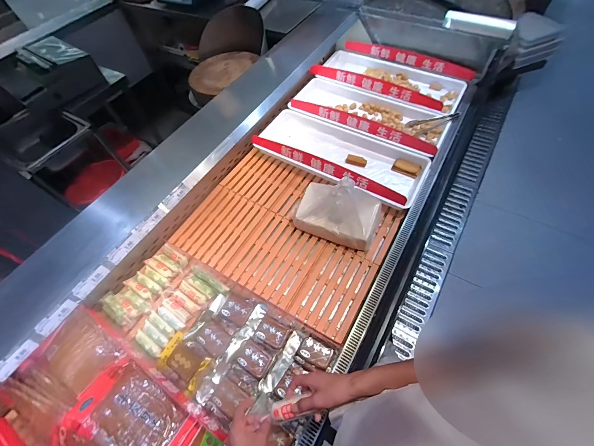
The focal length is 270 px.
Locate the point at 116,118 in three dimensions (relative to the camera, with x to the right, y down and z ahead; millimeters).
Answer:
(-1525, -884, 2283)

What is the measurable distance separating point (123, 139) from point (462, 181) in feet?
8.352

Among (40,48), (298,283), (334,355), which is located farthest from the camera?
(40,48)

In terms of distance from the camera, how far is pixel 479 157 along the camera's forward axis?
7.016ft

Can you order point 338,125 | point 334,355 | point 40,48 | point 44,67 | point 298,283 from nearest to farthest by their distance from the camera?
point 334,355 < point 298,283 < point 338,125 < point 44,67 < point 40,48

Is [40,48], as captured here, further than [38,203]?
Yes

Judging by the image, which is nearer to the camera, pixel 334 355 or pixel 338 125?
pixel 334 355

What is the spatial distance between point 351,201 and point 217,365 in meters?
0.693

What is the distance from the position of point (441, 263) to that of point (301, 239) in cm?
104.9

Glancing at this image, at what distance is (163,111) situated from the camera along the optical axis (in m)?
2.010

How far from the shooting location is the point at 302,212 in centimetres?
105.1

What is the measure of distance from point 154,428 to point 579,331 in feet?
5.716

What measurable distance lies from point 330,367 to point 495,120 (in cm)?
251.6

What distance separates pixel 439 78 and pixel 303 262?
1312mm

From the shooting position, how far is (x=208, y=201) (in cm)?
122.6

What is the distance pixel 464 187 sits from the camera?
1.976m

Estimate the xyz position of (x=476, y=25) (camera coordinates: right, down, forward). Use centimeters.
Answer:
(88.4, -97.1, 132.9)

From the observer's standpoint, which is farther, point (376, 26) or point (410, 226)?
point (376, 26)

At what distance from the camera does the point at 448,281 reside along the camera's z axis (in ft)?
5.464

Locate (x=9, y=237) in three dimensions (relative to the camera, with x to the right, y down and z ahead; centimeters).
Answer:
(-134.7, 6.7, 126.5)

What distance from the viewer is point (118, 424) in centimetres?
72.4

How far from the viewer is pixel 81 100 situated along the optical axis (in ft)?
5.699

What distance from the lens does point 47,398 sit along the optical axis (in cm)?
76.7
